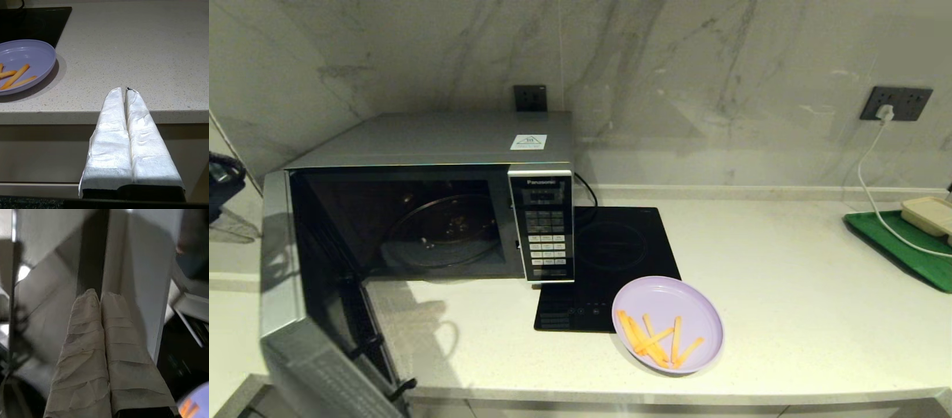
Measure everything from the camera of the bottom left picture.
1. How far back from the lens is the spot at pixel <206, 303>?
roughly 0.452m
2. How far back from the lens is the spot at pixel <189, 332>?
roughly 0.559m
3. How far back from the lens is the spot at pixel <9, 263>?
roughly 0.375m
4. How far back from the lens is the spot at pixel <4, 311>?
roughly 1.124m
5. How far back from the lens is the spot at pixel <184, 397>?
roughly 0.573m
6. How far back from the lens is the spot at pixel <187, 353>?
roughly 0.573m
